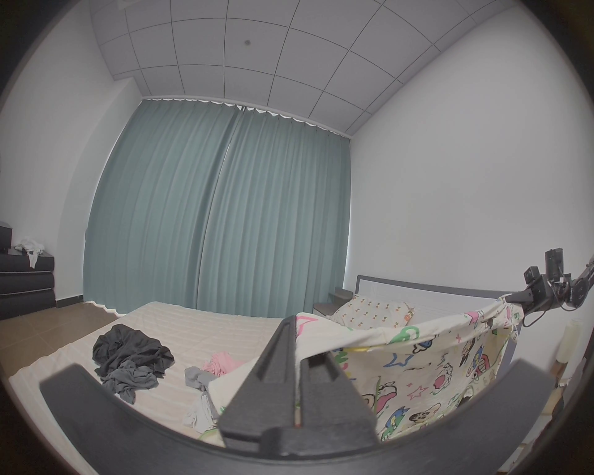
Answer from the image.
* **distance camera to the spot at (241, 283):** 1.60 m
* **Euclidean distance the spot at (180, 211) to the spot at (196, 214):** 0.19 m
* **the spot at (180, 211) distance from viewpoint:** 1.47 m
